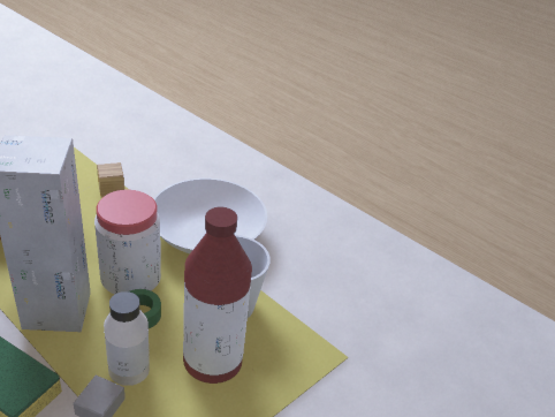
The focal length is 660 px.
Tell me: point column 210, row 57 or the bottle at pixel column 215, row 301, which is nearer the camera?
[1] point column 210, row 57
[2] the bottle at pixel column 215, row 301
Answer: [2] the bottle at pixel column 215, row 301
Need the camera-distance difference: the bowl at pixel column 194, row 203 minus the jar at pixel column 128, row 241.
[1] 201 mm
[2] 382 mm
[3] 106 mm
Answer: [1] 201 mm
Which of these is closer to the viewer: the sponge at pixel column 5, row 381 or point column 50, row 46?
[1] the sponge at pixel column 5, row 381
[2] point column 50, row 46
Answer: [1] the sponge at pixel column 5, row 381
